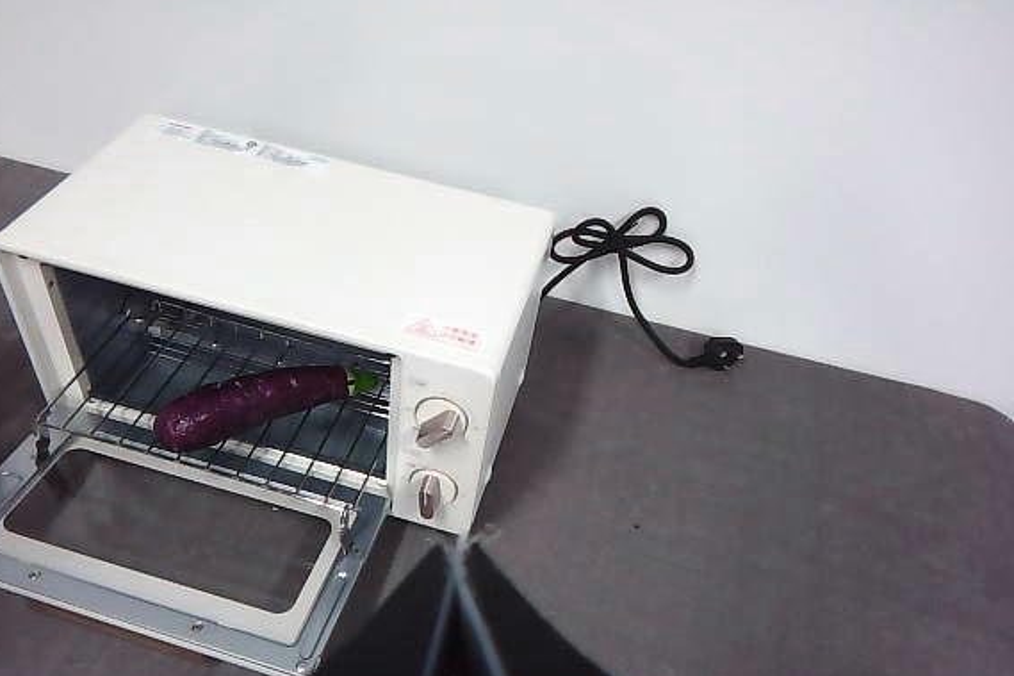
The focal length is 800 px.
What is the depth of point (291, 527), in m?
0.655
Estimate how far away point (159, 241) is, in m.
0.570
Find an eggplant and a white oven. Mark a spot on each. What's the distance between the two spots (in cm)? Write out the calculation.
Eggplant: at (200, 420), depth ≈ 57.2 cm
White oven: at (204, 255), depth ≈ 56.2 cm
Difference across the image ≈ 11.5 cm
Depth difference = 57.2 - 56.2 = 1.0 cm
Distance = sqrt(difference across the image^2 + depth difference^2) = sqrt(11.5^2 + 1.0^2) = 11.5 cm
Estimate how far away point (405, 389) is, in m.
0.536
